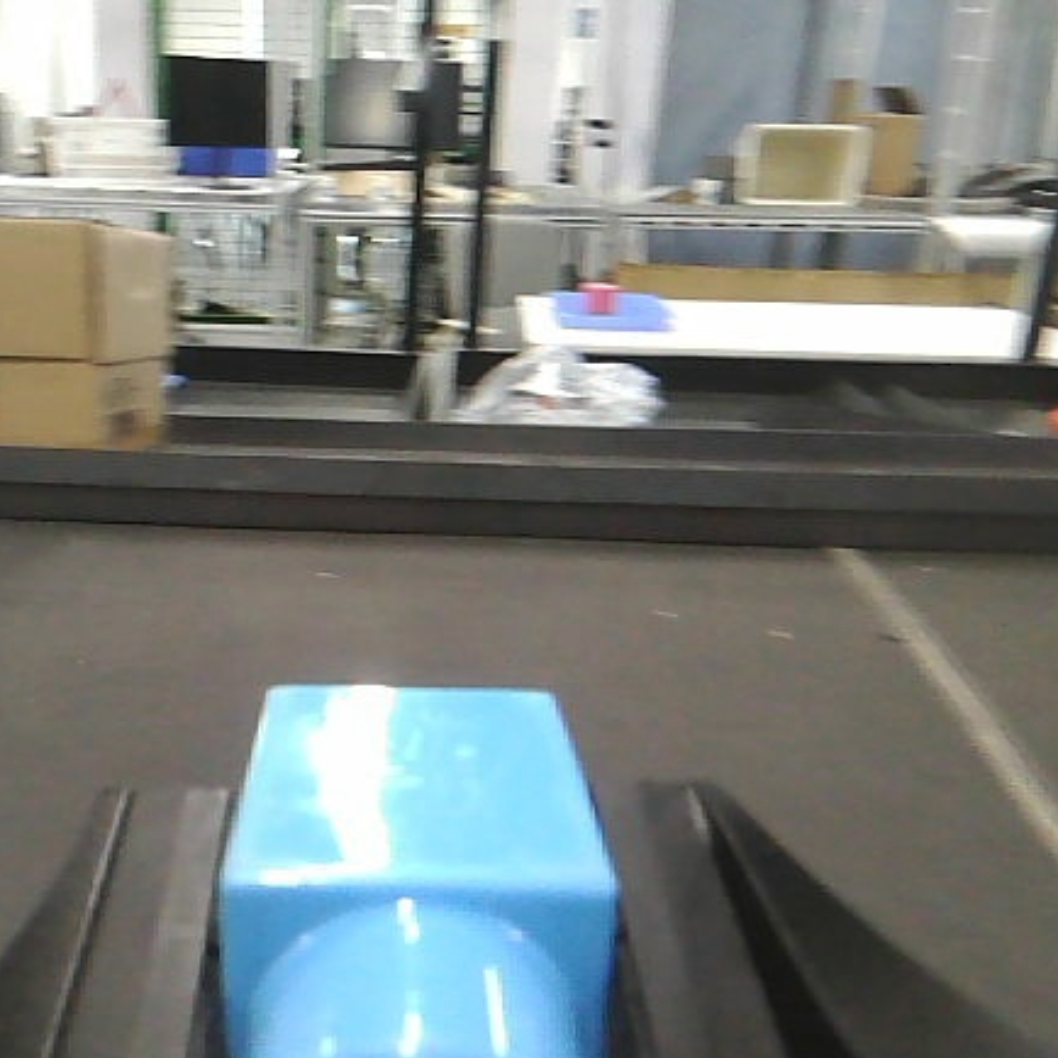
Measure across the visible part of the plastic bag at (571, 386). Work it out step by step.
Actual span ≈ 26.8 cm
Edge pixels: (479, 383), (657, 389)
Apparent span = √((657 − 479)² + (389 − 383)²) = 178 px
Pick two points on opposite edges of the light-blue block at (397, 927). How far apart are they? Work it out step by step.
Actual span ≈ 2.9 cm
Edge pixels: (220, 927), (615, 927)
Apparent span = 615 − 220 = 395 px
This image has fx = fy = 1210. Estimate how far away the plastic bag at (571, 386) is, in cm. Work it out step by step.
Distance = focal length × actual span / apparent span = 1210 × 26.8 / 178 = 182.2 cm
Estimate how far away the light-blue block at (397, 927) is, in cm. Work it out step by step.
Distance = focal length × actual span / apparent span = 1210 × 2.9 / 395 = 8.9 cm
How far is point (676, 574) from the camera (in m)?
1.080
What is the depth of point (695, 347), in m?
2.174
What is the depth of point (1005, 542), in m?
1.119
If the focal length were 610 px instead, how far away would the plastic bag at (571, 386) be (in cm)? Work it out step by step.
Distance = focal length × actual span / apparent span = 610 × 26.8 / 178 = 91.8 cm
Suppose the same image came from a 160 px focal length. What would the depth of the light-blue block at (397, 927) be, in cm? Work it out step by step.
Distance = focal length × actual span / apparent span = 160 × 2.9 / 395 = 1.2 cm
